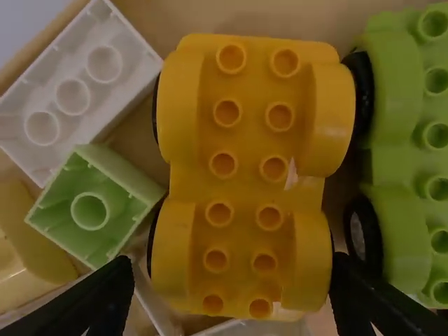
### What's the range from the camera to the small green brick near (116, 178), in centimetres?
Roughly 9.0 cm.

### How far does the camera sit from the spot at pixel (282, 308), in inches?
Roughly 3.4 in from the viewpoint.

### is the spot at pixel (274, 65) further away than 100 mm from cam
no

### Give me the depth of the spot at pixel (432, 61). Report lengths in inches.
Close to 3.2 in.

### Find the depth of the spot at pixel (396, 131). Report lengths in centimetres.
Maybe 8.1 cm.

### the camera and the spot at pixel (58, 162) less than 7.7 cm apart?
no

